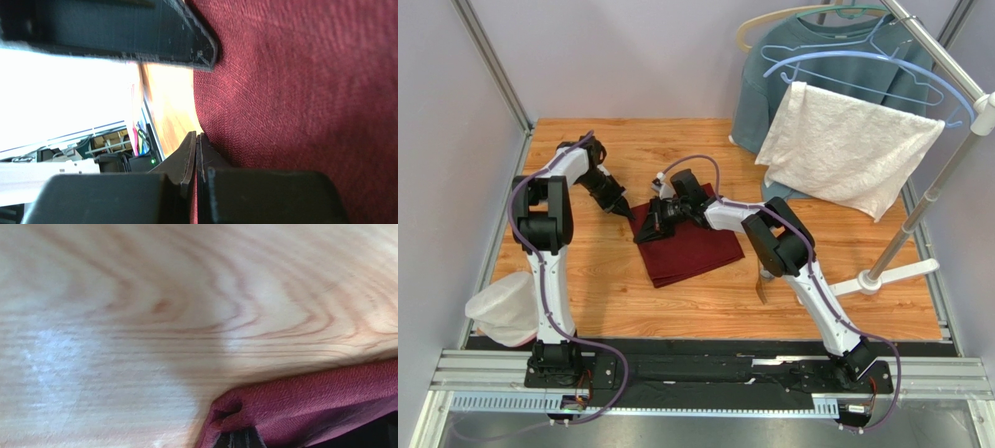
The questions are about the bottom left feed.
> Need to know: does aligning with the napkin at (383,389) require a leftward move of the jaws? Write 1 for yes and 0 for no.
0
